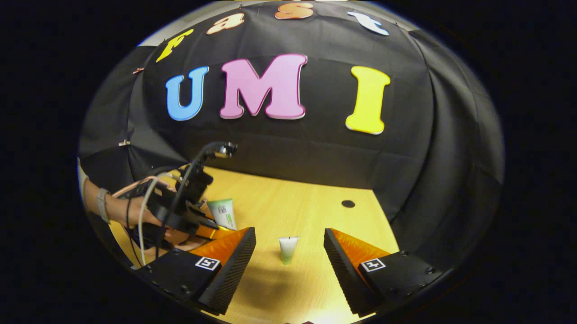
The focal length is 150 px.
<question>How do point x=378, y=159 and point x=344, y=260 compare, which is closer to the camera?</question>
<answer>point x=344, y=260</answer>
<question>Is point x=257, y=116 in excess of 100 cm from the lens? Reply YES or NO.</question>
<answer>NO</answer>
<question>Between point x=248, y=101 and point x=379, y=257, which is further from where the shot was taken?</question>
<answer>point x=248, y=101</answer>
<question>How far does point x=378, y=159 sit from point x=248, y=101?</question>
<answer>57.9 cm</answer>
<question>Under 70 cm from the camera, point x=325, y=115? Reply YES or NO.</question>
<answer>YES</answer>
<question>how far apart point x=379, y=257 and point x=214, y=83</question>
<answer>73.6 cm</answer>
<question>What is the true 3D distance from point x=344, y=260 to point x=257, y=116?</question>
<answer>55.2 cm</answer>
